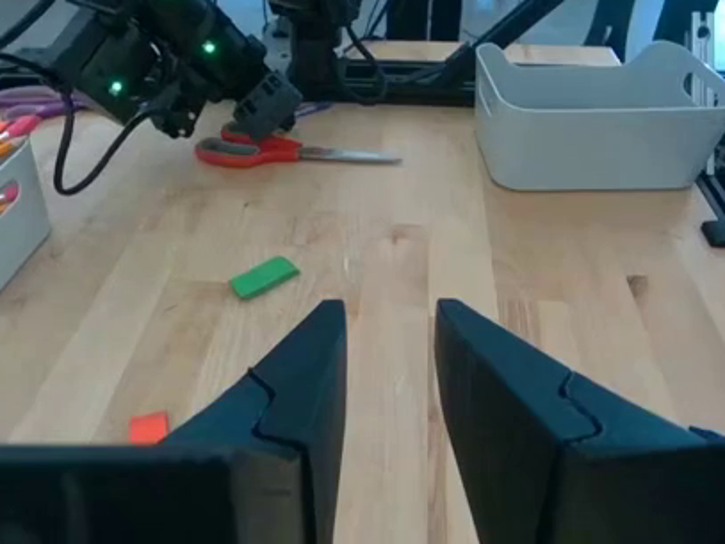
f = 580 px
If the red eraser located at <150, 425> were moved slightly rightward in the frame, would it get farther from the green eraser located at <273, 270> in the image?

No

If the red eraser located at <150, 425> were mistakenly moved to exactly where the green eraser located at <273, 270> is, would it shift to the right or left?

Right

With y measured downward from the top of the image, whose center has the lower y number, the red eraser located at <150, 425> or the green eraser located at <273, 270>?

The green eraser

